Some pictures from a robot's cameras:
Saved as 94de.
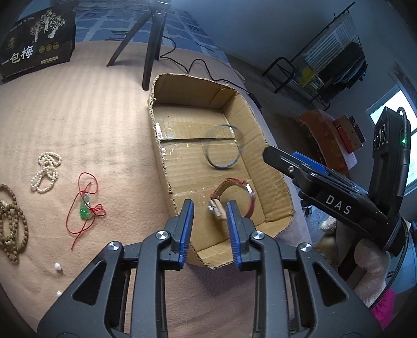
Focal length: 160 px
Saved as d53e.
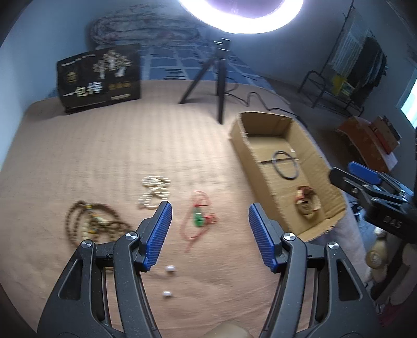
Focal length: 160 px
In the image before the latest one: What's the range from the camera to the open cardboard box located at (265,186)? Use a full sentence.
In camera coordinates, the open cardboard box located at (265,186) has a depth of 0.257 metres.
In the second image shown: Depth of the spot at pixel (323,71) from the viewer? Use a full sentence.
The camera is separated from the spot at pixel (323,71) by 1.238 metres.
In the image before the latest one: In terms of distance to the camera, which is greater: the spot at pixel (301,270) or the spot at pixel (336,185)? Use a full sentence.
Looking at the spot at pixel (301,270) and the spot at pixel (336,185), the one further back is the spot at pixel (336,185).
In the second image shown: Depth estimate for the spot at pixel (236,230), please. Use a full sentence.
The z-distance from the camera to the spot at pixel (236,230) is 0.229 metres.
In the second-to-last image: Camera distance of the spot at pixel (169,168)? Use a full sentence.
The spot at pixel (169,168) appears at a camera distance of 0.215 metres.
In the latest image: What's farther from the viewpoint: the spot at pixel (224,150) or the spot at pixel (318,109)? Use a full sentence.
Between the spot at pixel (318,109) and the spot at pixel (224,150), the one that lies farther from the camera is the spot at pixel (318,109).
